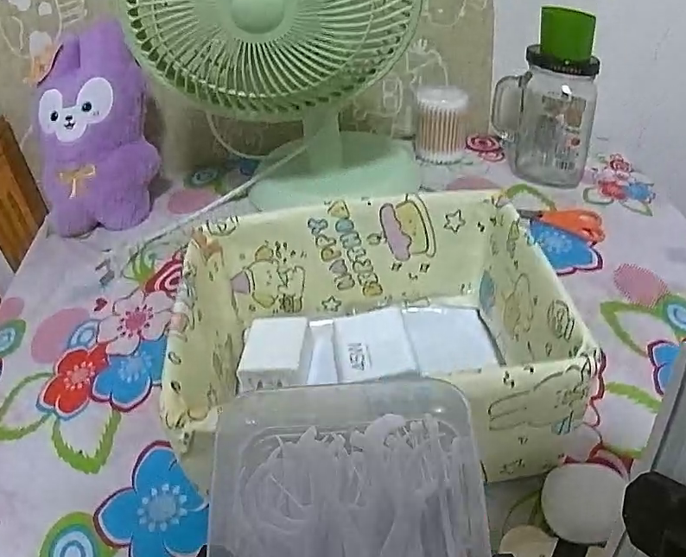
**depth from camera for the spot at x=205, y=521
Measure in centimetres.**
27.0 centimetres

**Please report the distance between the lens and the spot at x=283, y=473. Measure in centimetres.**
10.7 centimetres

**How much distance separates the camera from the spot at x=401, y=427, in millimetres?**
111 millimetres

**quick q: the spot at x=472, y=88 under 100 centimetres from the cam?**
yep

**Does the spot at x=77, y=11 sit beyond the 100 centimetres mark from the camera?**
nope

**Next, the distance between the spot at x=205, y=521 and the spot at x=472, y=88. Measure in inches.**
21.5 inches

